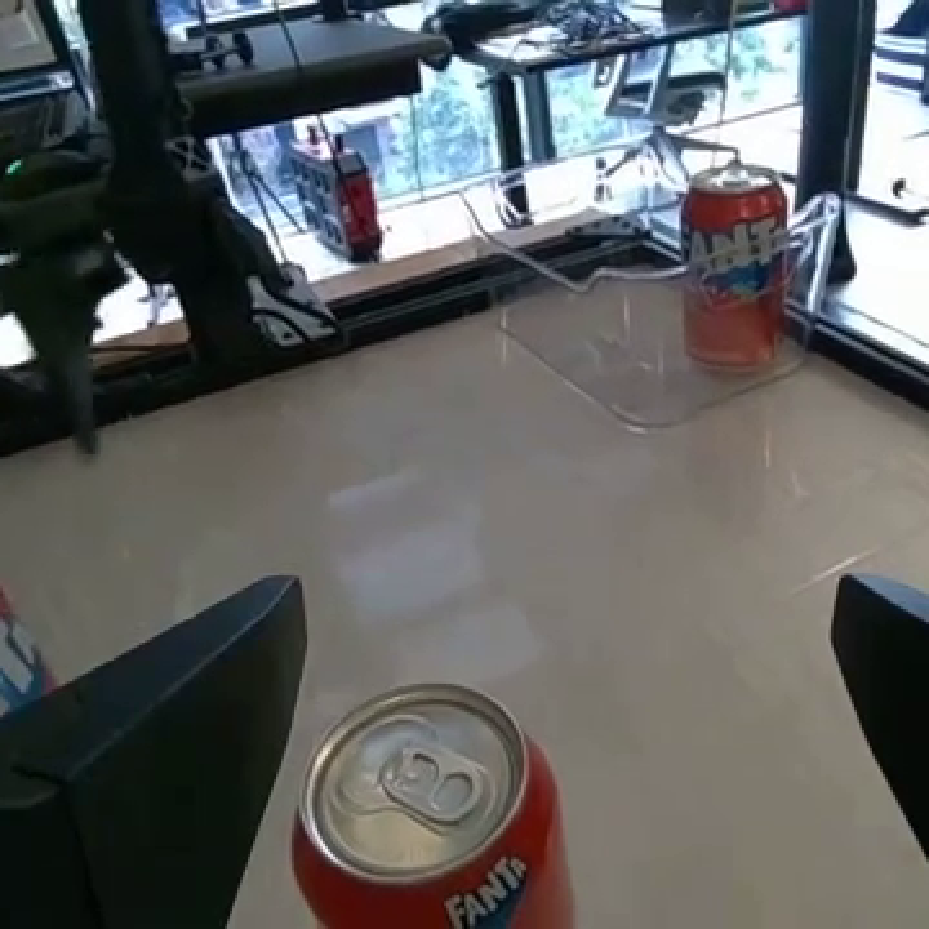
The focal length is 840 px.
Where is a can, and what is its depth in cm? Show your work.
Location: (429, 806)
Endpoints: (298, 806), (558, 806)
Apparent size = 558 - 298 = 260 px
Real size ≈ 6.1 cm
Depth = focal length · real size / apparent size = 840 · 6.1 / 260 = 19.7 cm
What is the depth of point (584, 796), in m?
0.324
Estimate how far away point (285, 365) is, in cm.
67.4
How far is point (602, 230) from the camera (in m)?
0.769
